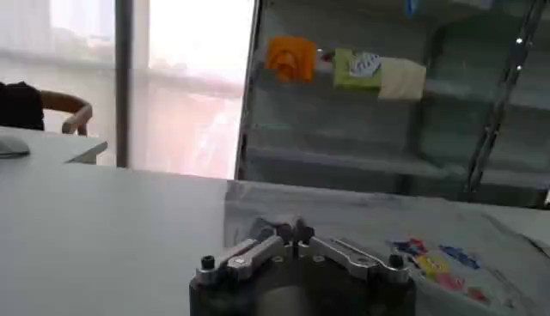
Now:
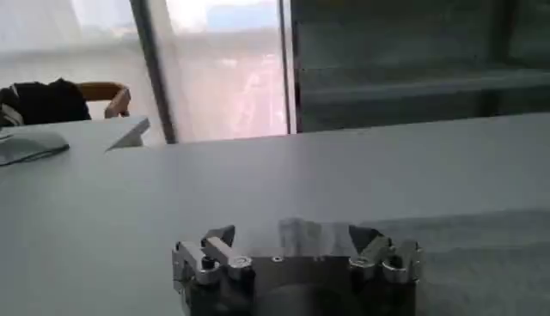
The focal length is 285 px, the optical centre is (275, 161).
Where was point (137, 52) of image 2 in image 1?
[109, 75]
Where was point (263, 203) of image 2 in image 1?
[181, 224]
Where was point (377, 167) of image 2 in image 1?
[272, 213]
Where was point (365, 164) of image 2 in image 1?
[264, 210]
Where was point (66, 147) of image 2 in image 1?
[26, 153]
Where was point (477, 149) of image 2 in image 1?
[344, 214]
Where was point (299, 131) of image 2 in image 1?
[243, 179]
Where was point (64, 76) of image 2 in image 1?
[27, 80]
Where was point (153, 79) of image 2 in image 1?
[119, 103]
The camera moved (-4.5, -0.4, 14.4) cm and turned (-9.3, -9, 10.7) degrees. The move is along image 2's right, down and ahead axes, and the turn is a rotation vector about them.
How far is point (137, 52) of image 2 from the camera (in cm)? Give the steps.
Same point in image 1: (109, 75)
Lens distortion: small
Corrected for the turn = (109, 75) rotated by (9.3, 9, -10.7) degrees = (141, 59)
Parallax in y = 59 - 52 = 7 px, too small to triangulate
Depth ≈ 149.8 cm
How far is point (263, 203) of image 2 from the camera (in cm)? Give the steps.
Same point in image 1: (181, 224)
Lens distortion: small
Corrected for the turn = (181, 224) rotated by (9.3, 9, -10.7) degrees = (238, 187)
Parallax in x = 238 - 263 = -25 px
Pixels from centre = 238 - 275 = -37 px
Depth = (focal length * move right - pixels from centre * move ahead) / parallax = (285 * (-4.5) - (-37) * 14.4) / (-25) = (-1282.5 - (-532.8)) / (-25) = -749.7 / (-25) = 30.0 cm
